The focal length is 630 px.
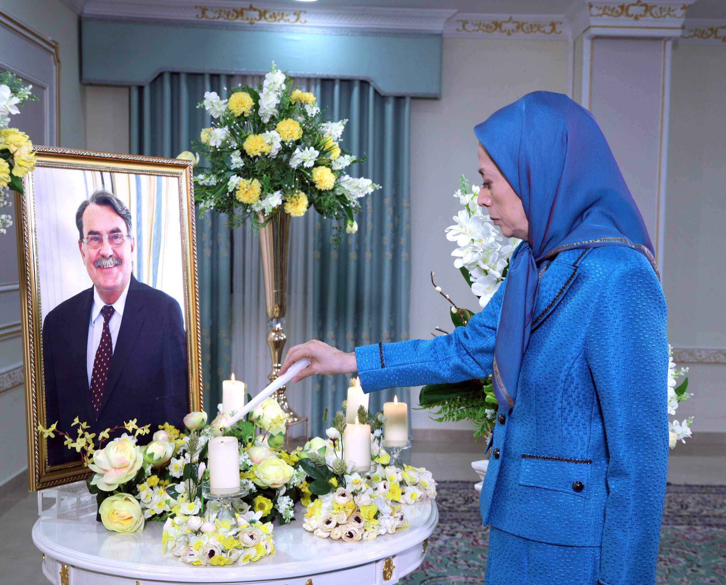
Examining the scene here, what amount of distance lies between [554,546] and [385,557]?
0.37 metres

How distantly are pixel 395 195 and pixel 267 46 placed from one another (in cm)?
139

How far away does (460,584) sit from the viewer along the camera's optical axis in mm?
2730

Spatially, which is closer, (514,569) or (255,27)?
(514,569)

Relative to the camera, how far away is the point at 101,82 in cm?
440

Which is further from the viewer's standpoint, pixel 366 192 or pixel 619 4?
pixel 619 4

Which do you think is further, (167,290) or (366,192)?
(366,192)

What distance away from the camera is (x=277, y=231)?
3051 millimetres

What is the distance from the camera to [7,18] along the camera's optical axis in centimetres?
343

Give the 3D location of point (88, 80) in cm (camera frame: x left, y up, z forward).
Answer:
(190, 147, 439)

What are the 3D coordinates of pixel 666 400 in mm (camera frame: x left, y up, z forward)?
(-508, -181, 1059)

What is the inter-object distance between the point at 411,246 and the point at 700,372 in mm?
2443

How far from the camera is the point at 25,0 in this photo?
3.66 metres

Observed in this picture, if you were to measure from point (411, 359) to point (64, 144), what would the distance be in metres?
3.80

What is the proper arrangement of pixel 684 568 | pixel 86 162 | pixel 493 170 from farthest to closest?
pixel 684 568, pixel 86 162, pixel 493 170

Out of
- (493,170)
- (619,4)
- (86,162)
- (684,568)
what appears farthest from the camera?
(619,4)

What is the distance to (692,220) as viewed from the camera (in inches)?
190

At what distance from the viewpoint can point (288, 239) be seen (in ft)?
10.2

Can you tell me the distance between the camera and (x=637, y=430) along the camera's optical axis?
3.42ft

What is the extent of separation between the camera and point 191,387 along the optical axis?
1966mm

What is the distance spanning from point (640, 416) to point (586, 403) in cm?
9

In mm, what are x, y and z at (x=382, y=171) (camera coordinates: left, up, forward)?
(-142, 884, 4629)

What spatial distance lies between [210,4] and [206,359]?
2487mm
